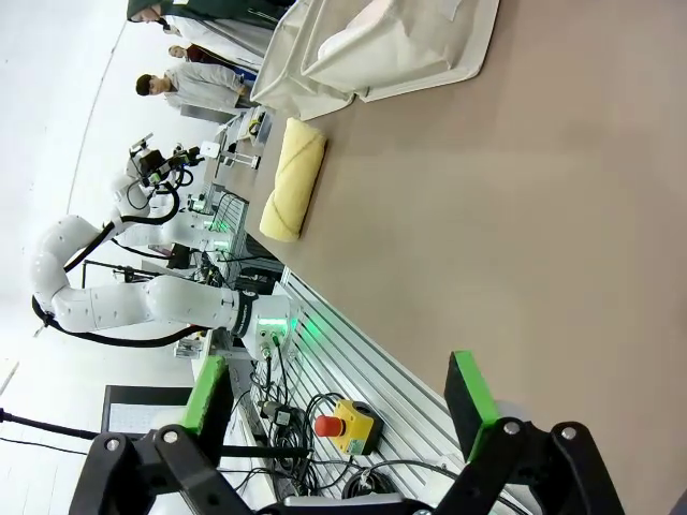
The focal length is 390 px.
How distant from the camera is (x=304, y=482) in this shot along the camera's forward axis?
0.80 m

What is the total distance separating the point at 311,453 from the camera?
80.8cm

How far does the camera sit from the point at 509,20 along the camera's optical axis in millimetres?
339

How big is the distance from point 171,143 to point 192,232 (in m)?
3.36

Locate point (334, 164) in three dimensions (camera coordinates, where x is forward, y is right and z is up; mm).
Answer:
(662, -18, 176)

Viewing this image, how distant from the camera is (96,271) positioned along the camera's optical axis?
419.8cm

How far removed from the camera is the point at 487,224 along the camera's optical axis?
338 millimetres

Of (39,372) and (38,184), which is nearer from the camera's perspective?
(39,372)

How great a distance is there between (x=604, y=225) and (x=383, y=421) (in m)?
0.52

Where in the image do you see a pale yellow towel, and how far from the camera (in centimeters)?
(292, 177), 68.0 centimeters

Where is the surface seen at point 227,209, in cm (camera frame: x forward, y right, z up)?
(259.8, -81.7, 38.8)

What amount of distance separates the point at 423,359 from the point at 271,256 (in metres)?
1.85

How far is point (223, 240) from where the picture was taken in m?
2.15

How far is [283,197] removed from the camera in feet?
2.25

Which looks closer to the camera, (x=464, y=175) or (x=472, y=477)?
(x=472, y=477)

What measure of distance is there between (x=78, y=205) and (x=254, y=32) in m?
4.16

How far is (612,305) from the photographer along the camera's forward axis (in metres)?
0.22

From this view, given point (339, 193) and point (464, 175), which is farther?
point (339, 193)
